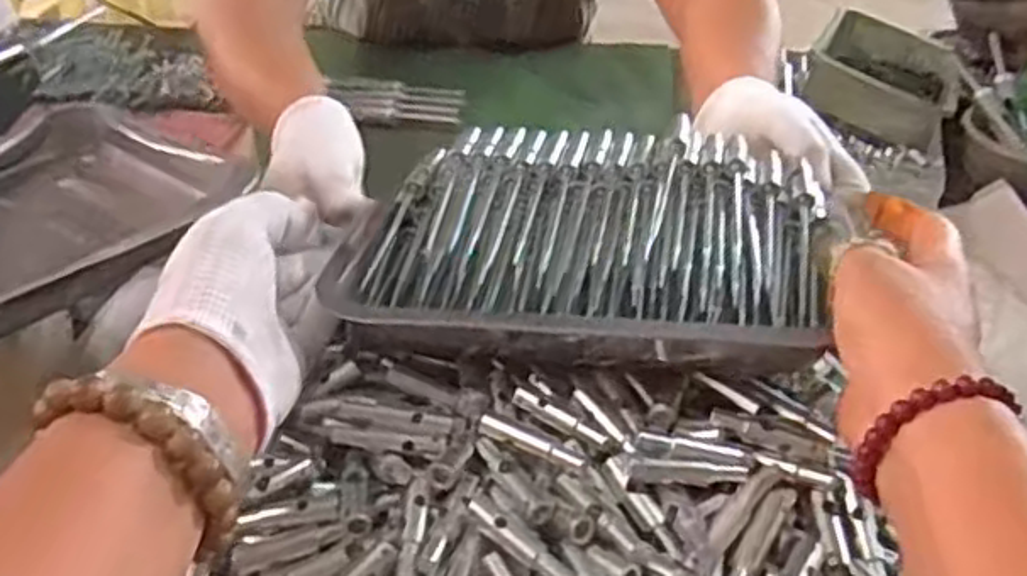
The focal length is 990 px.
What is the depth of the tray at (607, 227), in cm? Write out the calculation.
Endpoints: (324, 269), (828, 298)
True size ≈ 26.4 cm
Size in the image = √((828 − 324)² + (298 − 269)²) = 505 px
Depth = focal length × true size / size in the image = 990 × 26.4 / 505 = 51.8 cm
